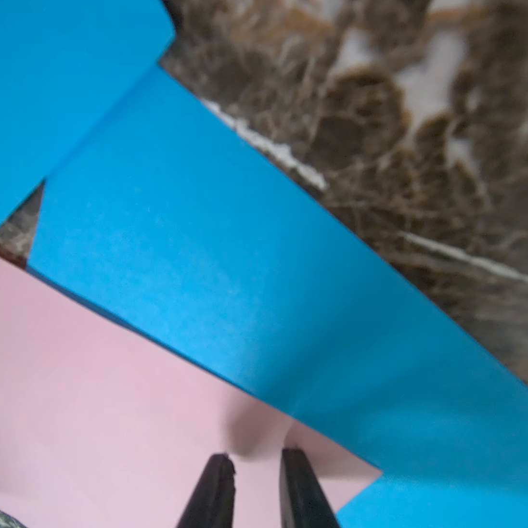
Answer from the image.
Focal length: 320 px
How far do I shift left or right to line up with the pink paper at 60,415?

Estimate: 2.7 inches to the left.

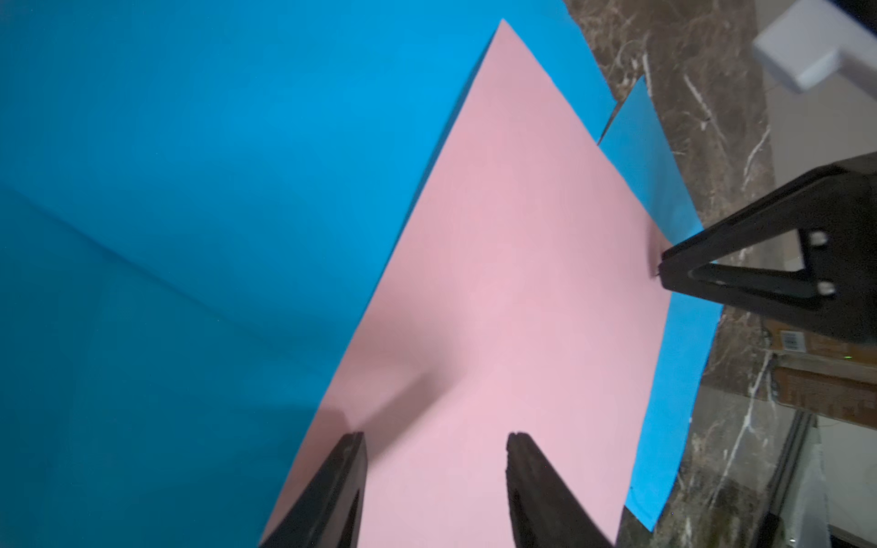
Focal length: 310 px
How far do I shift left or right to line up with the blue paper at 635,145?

Estimate: 4.7 inches to the right.

